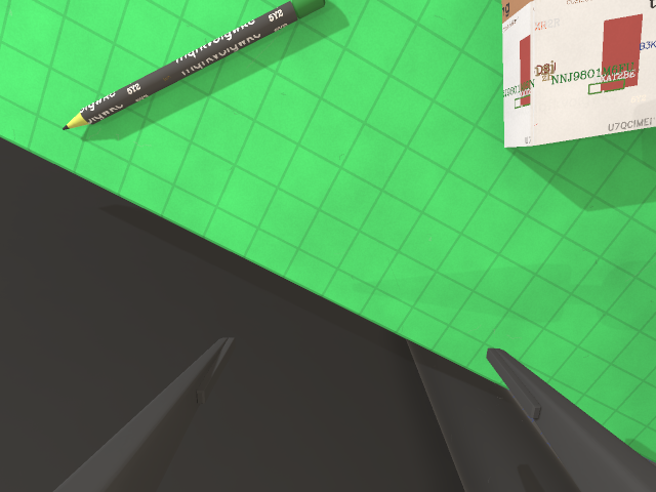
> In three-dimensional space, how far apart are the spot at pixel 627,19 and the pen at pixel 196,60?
Around 0.174 meters.
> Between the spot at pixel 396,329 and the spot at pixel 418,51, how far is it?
Around 0.141 meters.
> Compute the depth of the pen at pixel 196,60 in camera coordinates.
Around 0.147 meters.
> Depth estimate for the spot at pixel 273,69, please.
Around 0.154 meters.
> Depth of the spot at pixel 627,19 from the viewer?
Around 0.126 meters.
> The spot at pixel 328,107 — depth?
Around 0.158 meters.
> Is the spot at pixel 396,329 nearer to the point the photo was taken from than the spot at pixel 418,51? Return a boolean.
False
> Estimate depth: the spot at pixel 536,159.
Around 0.162 meters.
